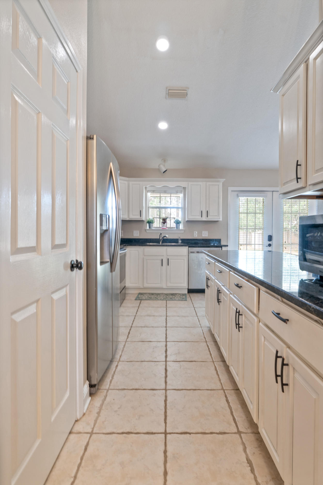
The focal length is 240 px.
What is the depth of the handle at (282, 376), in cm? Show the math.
Edges: (283, 357), (283, 393)
Physical size ≈ 13.5 cm
Apparent size = 393 - 357 = 36 px
Distance from the camera = focal length * physical size / apparent size = 240 * 13.5 / 36 = 90.0 cm
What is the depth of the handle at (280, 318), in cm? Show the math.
Edges: (271, 310), (287, 322)
Physical size ≈ 7.9 cm
Apparent size = sqrt((287 - 271)^2 + (322 - 310)^2) = 20 px
Distance from the camera = focal length * physical size / apparent size = 240 * 7.9 / 20 = 94.8 cm
